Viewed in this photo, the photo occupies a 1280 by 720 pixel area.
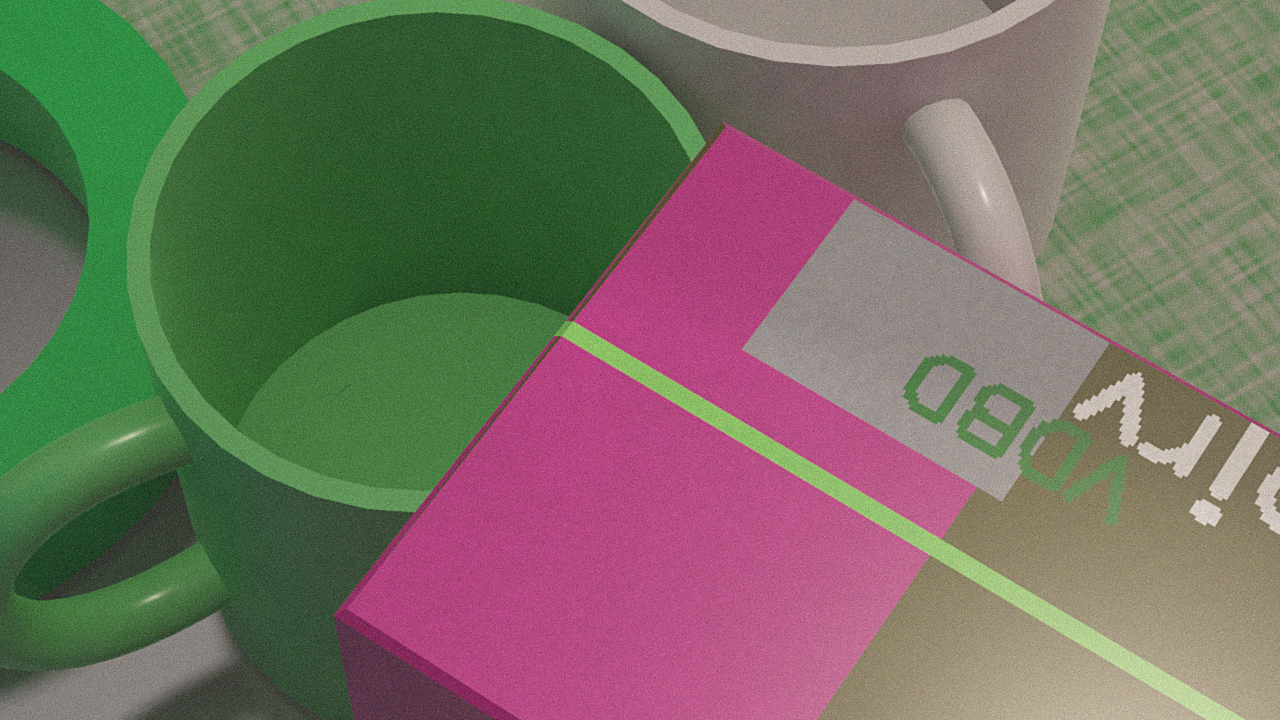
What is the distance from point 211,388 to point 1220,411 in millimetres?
222

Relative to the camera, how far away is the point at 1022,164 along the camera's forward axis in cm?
42.5

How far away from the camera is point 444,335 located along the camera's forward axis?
457mm

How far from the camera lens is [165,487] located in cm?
44.7

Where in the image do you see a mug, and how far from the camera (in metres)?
[340,311], 0.455 metres

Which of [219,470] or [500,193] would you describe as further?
[500,193]

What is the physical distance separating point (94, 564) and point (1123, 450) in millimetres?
244

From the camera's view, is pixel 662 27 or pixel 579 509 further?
pixel 662 27

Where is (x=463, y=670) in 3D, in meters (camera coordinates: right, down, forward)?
(-0.014, 0.024, 0.224)

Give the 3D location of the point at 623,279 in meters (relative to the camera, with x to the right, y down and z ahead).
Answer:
(-0.001, -0.007, 0.241)

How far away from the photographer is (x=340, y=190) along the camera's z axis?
427mm

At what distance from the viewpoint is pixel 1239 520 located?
0.757ft

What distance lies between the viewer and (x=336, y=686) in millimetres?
415

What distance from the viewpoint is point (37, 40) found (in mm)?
459

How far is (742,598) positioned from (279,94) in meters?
0.189

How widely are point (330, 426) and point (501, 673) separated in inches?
9.00

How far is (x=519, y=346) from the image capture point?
17.95 inches

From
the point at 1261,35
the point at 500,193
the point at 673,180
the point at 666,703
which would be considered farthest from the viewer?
the point at 1261,35
